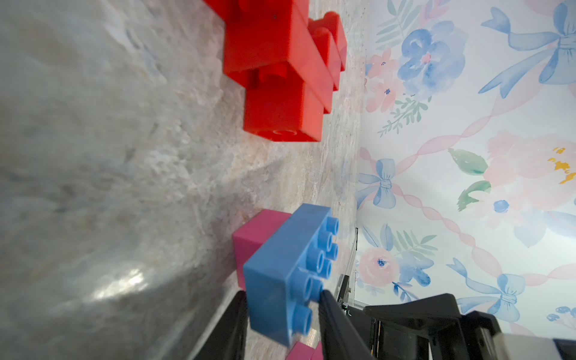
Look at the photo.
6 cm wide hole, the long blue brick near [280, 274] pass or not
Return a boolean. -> true
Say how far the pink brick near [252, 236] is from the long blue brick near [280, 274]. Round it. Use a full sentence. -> Going straight from the pink brick near [252, 236] to the long blue brick near [280, 274] covers 3 cm.
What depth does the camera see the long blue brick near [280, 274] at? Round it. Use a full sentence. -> The camera is separated from the long blue brick near [280, 274] by 7 cm.
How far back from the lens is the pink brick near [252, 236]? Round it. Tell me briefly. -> The depth of the pink brick near [252, 236] is 9 cm.
